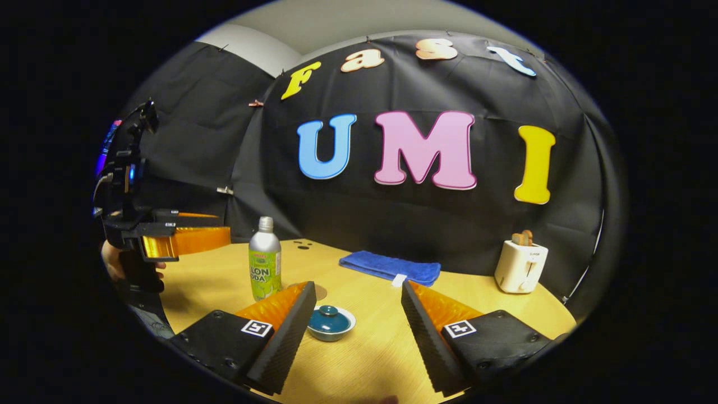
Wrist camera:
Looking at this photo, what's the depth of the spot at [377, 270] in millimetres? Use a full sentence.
The depth at the spot at [377, 270] is 538 millimetres.
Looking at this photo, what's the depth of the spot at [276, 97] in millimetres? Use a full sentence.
The depth at the spot at [276, 97] is 1045 millimetres.
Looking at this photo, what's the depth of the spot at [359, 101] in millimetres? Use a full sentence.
The depth at the spot at [359, 101] is 705 millimetres.
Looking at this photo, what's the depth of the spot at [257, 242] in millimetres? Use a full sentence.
The depth at the spot at [257, 242] is 265 millimetres.
